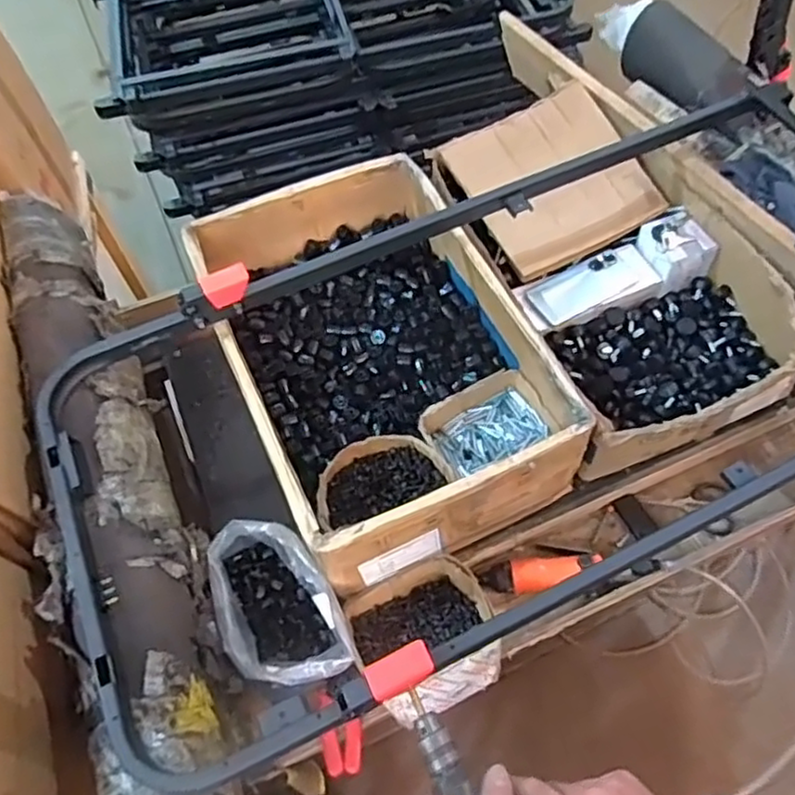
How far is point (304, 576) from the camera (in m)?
0.741
